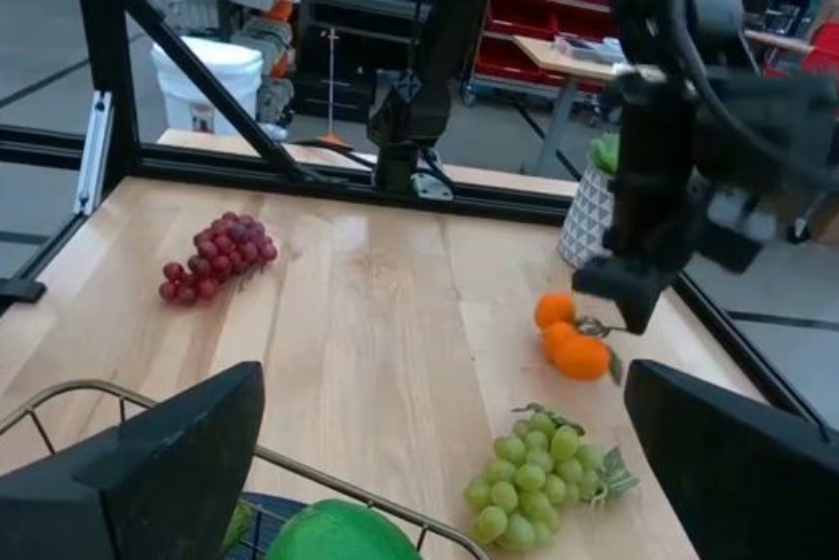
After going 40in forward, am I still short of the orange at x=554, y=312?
No.
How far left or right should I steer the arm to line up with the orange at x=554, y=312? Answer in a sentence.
To line the gripper up with the orange at x=554, y=312, it needs to move 5.8in right.
